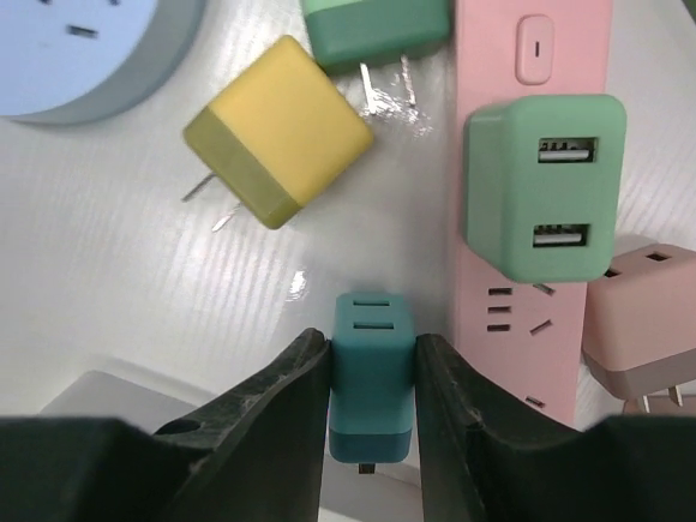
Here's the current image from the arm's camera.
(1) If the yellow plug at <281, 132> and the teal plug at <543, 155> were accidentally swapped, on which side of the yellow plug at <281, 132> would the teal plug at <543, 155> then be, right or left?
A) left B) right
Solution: A) left
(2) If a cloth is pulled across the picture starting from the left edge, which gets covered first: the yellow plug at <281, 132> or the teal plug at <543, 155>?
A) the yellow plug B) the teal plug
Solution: A) the yellow plug
